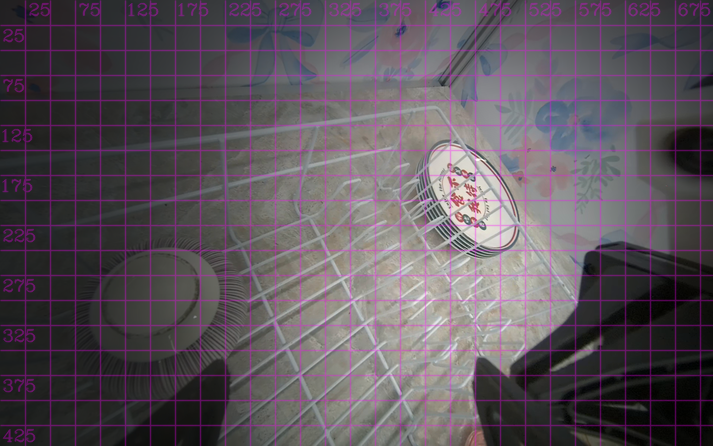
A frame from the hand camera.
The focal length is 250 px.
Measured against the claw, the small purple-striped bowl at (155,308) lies left.
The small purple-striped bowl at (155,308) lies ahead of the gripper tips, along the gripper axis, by 5.4 cm.
